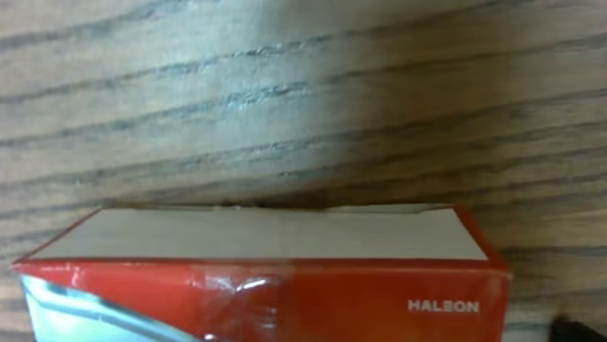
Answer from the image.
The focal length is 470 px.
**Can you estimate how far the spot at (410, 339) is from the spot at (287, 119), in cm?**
4.4 cm or so.

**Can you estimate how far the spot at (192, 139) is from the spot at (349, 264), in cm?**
4.2 cm or so.

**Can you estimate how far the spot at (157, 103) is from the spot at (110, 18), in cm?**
1.7 cm or so.

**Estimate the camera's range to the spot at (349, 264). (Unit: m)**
Looks like 0.064 m.

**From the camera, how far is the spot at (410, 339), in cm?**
Its depth is about 6.5 cm.

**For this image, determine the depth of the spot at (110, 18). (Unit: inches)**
Approximately 3.3 in.

